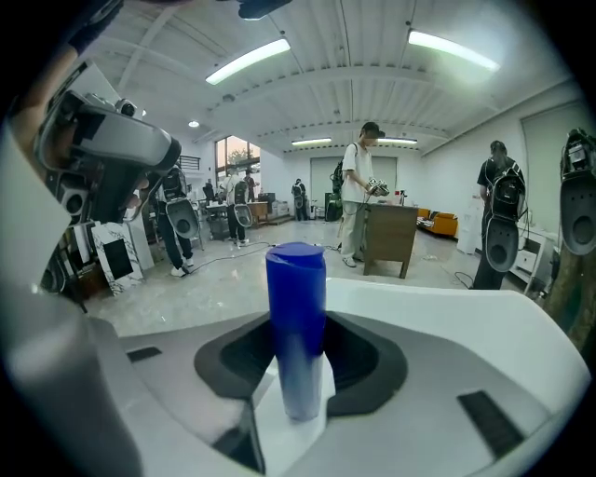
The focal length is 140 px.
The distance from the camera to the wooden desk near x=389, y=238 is 49.1 inches.
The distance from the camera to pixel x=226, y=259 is 77.1 inches.
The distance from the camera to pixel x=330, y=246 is 95.4 inches.
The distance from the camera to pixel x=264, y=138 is 150.3 inches.
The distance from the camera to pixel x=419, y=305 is 11.0 inches.
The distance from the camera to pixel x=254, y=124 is 118.1 inches.
